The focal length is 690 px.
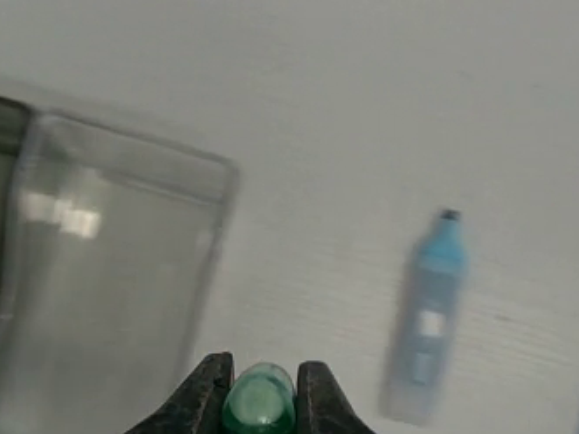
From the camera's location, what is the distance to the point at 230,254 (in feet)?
1.080

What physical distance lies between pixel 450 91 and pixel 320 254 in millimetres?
105

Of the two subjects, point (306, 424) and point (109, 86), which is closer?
point (306, 424)

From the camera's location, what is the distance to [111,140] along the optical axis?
1.098 feet

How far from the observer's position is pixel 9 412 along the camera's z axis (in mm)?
310

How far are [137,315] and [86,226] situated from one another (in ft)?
0.160

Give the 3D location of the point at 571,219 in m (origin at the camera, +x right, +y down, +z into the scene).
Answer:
(0.141, 0.002, 0.344)

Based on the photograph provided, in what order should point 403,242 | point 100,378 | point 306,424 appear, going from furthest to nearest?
point 403,242
point 100,378
point 306,424

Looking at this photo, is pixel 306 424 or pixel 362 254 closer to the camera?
pixel 306 424

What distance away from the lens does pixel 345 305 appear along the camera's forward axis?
1.079ft

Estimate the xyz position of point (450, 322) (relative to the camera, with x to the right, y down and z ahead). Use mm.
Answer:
(78, 52, 331)

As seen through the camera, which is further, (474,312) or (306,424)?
(474,312)

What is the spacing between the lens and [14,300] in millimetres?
318

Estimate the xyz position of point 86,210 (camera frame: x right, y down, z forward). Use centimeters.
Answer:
(-9.6, -0.2, 32.8)

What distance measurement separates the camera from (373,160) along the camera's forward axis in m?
0.342

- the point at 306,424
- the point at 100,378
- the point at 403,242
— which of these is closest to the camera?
the point at 306,424

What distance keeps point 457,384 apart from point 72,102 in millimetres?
229

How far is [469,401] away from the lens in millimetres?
325

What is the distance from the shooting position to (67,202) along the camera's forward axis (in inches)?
12.91

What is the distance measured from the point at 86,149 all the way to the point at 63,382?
110mm

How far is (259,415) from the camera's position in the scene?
0.111 metres

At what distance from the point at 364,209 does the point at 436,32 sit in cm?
9.7

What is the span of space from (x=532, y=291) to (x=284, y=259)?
0.124 metres
